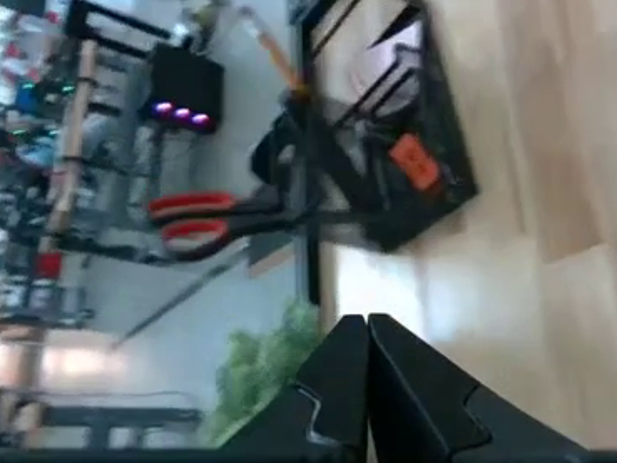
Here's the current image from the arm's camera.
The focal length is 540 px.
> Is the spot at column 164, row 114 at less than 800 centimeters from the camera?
Yes.
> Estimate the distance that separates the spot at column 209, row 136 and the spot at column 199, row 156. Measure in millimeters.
181 millimeters.
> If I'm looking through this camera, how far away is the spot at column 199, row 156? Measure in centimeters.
382 centimeters.
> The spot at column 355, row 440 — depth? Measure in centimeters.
6 centimeters.
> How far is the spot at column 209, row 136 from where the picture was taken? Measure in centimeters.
372 centimeters.
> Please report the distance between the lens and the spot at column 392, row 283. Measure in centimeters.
44 centimeters.
